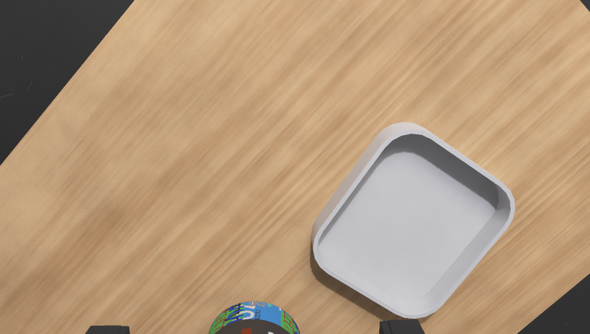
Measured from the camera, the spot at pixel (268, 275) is 38.4 cm away.
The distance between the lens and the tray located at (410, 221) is 37.1 cm.
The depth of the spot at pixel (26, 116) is 34.6 cm.
